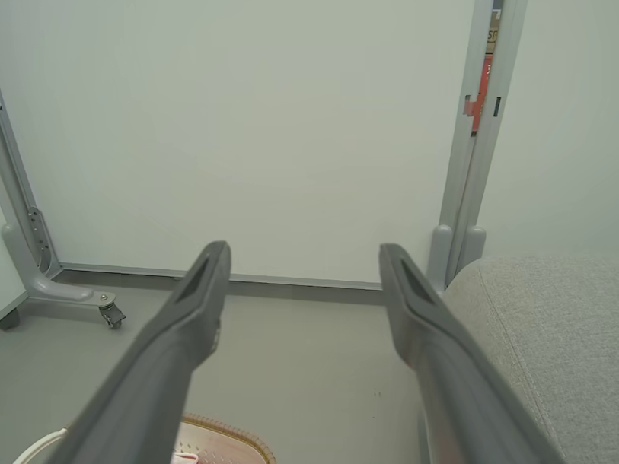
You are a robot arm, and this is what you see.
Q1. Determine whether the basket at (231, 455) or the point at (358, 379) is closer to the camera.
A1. basket at (231, 455)

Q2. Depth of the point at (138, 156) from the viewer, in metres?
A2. 0.795

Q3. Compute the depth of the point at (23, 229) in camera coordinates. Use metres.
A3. 0.815

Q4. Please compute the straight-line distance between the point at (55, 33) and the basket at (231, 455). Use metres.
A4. 0.818

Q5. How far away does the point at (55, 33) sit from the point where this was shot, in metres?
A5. 0.690

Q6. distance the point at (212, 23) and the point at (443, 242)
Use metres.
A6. 0.630

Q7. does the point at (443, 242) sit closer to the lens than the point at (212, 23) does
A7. No

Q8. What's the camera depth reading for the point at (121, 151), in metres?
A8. 0.794

